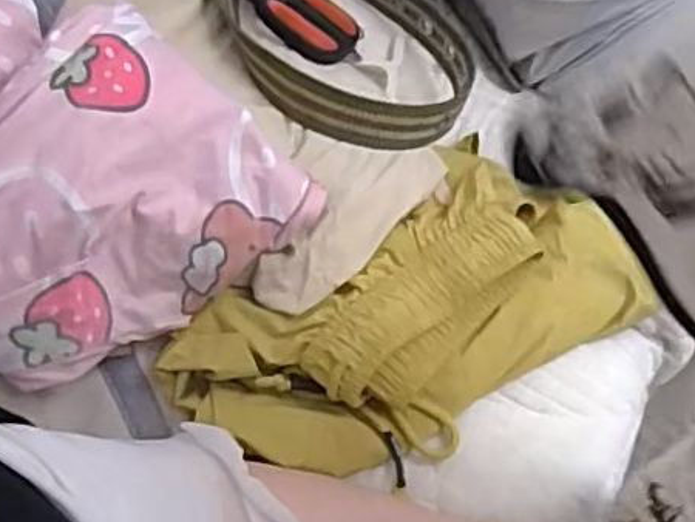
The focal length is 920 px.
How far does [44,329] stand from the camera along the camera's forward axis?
0.554 meters

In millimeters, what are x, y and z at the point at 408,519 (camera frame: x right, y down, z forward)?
(35, 148, 515)

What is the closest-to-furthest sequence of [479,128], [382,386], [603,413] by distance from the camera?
[382,386], [603,413], [479,128]

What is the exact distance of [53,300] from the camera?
1.805 feet

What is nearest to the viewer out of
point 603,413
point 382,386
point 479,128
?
point 382,386

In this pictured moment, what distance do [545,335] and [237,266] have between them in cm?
20.7

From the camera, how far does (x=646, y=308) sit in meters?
0.637

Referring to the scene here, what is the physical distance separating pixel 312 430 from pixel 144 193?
18.1 centimetres

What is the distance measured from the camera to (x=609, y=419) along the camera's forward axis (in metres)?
0.627

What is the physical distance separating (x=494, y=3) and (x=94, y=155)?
36.4 cm

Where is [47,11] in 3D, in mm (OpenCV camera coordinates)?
(-206, -169, 641)

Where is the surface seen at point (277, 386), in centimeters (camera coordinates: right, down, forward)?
(-4.5, 8.1, 58.5)

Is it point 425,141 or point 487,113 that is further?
point 487,113

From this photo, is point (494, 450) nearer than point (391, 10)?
Yes

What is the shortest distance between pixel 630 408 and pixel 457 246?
172 millimetres

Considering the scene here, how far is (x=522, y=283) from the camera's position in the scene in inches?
23.94

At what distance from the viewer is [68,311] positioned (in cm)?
55.4

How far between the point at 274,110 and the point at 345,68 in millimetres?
98

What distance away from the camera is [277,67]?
2.151 ft

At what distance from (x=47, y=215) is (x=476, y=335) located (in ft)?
0.912

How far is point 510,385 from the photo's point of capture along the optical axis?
0.609 m

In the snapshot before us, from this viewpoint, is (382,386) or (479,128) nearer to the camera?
(382,386)

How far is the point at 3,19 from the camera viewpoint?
619 mm
